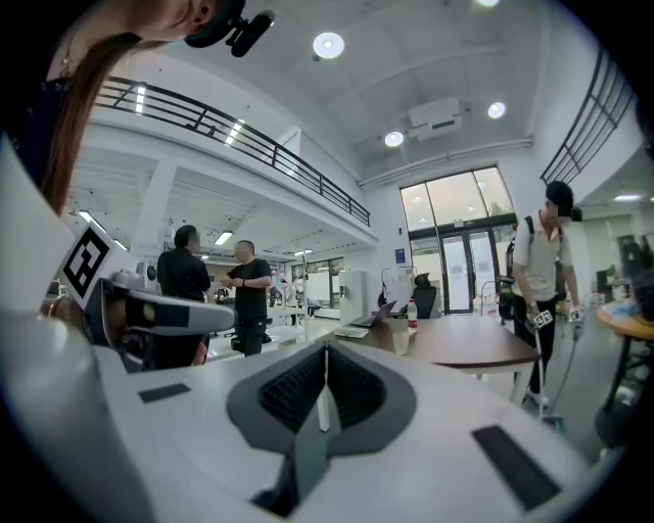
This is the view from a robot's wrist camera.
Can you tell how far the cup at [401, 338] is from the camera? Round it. 0.7 m
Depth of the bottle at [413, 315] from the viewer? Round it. 0.9 m
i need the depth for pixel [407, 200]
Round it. 4.9 m
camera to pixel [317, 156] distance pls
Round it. 3.6 m
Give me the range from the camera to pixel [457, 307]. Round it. 3.6 m
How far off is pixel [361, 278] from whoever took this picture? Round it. 5.0 m
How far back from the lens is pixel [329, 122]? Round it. 3.6 m
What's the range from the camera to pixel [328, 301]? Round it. 6.4 m
